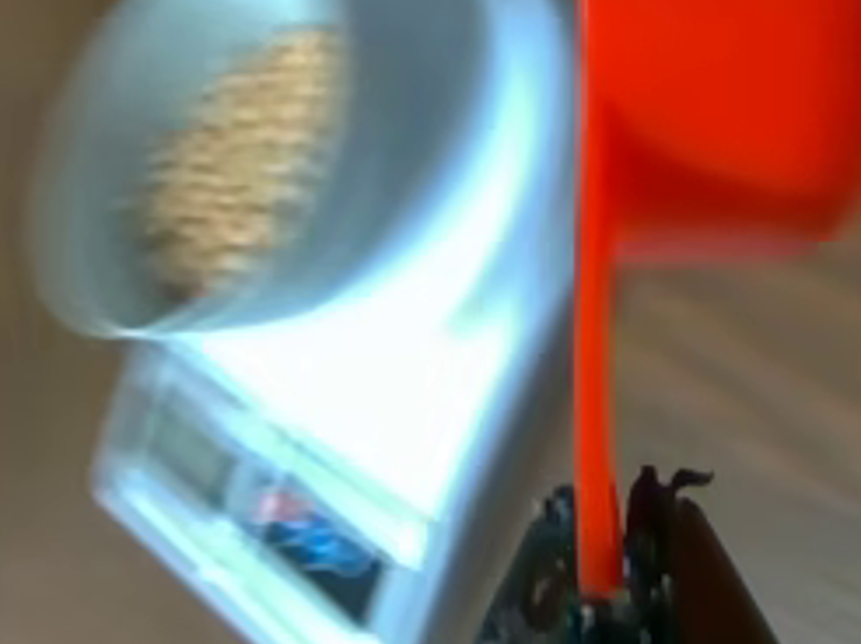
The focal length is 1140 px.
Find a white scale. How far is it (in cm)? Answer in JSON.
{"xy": [334, 439], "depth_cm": 34.1}
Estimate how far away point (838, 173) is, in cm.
9.9
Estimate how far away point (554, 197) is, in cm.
31.1
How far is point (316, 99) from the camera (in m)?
0.35
